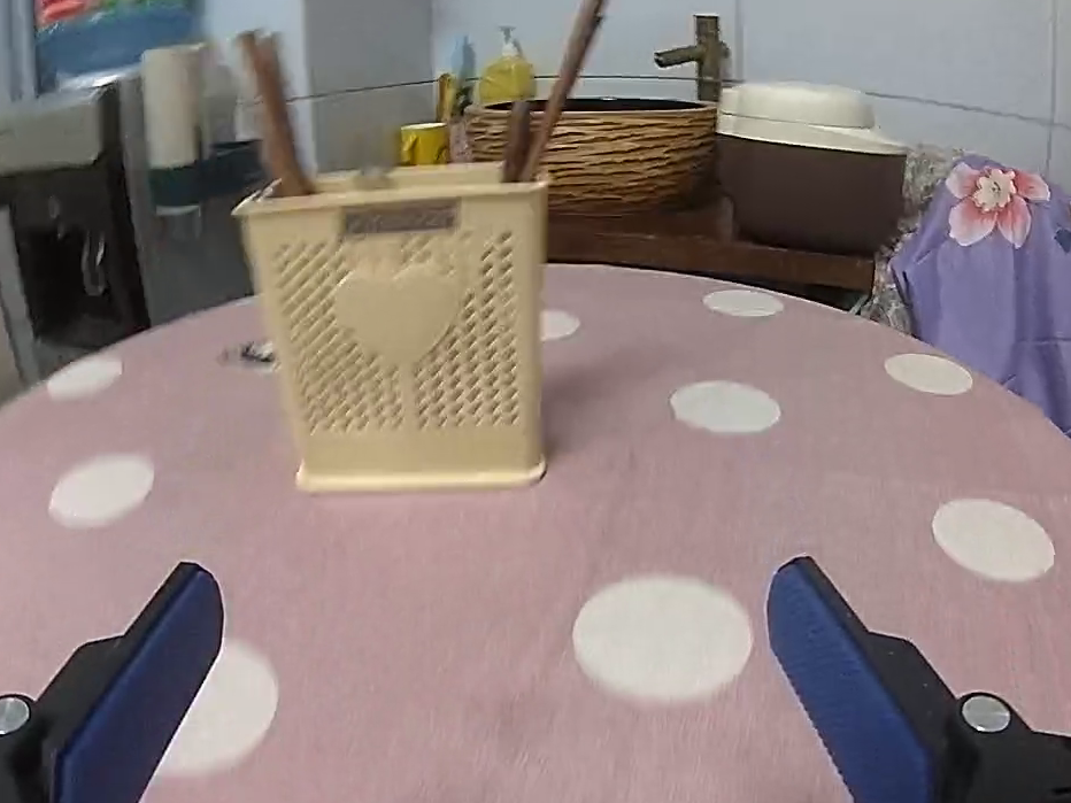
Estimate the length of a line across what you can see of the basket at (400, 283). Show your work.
Physical size ≈ 12.9 cm
Edge pixels: (269, 332), (538, 324)
Size in the image = √((538 − 269)² + (332 − 324)²) = 269 px
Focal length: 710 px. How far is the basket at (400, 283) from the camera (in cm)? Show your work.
Depth = focal length × physical size / size in the image = 710 × 12.9 / 269 = 34.0 cm
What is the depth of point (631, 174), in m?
0.863
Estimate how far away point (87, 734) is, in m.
0.064
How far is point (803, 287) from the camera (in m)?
0.785
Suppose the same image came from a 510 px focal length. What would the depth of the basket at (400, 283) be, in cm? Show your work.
Depth = focal length × physical size / size in the image = 510 × 12.9 / 269 = 24.5 cm
